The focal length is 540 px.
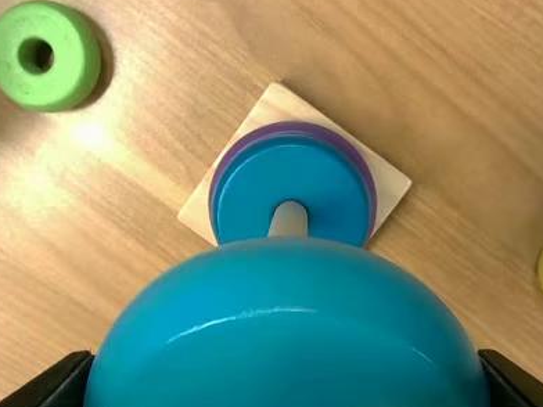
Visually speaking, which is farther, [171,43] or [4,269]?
[4,269]

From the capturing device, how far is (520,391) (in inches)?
2.90

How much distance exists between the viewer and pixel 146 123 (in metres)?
0.279

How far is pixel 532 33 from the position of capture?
25.9cm

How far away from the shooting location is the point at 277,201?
22.4 cm

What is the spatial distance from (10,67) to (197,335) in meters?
0.235

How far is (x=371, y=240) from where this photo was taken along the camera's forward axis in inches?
11.24

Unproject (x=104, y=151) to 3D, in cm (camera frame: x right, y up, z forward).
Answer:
(-8.7, 2.7, 28.3)

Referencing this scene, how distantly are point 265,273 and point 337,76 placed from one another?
0.211 m

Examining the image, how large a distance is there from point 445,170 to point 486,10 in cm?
8.2

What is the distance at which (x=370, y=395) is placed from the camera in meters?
0.072

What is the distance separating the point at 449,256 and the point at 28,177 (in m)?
0.228

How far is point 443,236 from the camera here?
0.929ft

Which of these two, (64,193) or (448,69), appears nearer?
(448,69)

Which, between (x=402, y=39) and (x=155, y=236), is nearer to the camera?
(x=402, y=39)

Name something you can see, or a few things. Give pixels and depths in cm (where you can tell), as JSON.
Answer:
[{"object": "light blue ring", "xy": [286, 370]}, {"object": "peg", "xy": [288, 220], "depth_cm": 19.6}]

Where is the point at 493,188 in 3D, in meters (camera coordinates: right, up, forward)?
(0.116, 0.008, 0.277)

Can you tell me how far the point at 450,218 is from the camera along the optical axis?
0.281m
